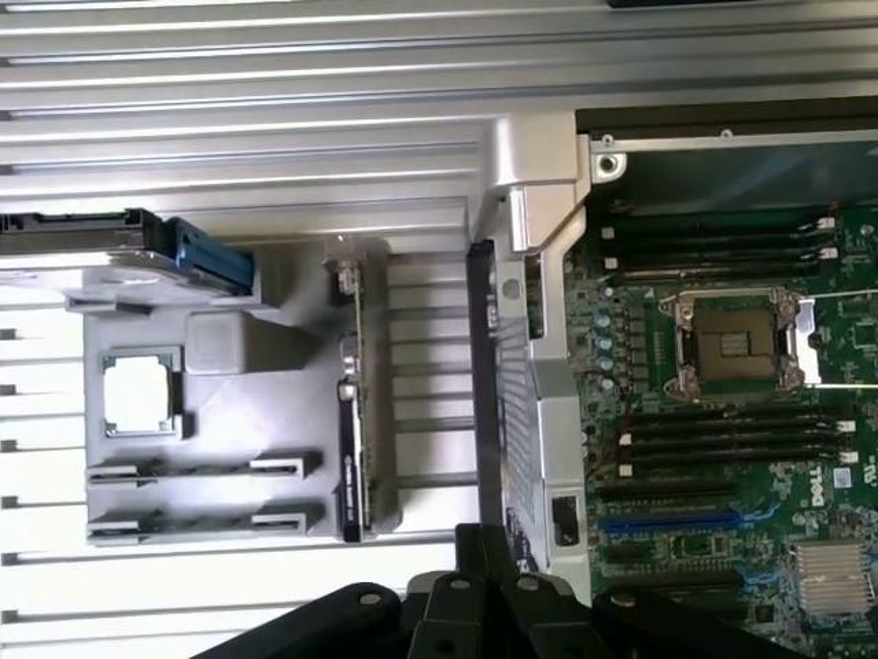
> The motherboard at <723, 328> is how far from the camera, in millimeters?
It's roughly 370 millimeters from the lens.
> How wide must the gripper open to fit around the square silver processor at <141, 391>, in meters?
Around 0.049 meters across.
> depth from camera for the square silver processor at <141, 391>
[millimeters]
It's roughly 366 millimeters from the lens.
